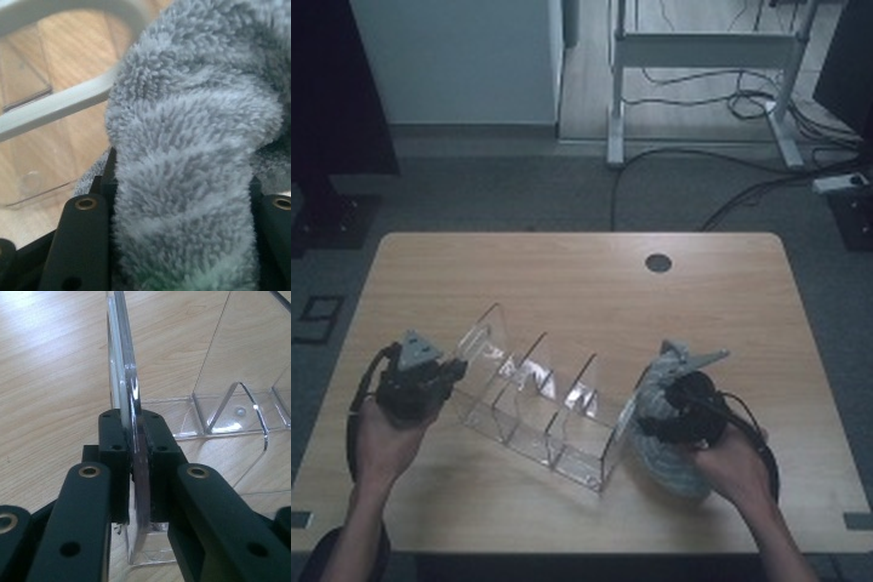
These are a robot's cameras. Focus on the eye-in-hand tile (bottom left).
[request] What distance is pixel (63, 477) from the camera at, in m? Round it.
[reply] 0.21 m
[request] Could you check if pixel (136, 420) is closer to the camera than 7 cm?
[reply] no
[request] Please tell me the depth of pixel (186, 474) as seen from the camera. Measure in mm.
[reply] 78 mm
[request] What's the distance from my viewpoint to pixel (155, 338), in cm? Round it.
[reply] 31 cm
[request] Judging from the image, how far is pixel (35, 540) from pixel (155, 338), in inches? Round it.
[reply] 11 in
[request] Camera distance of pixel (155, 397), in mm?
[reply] 263 mm
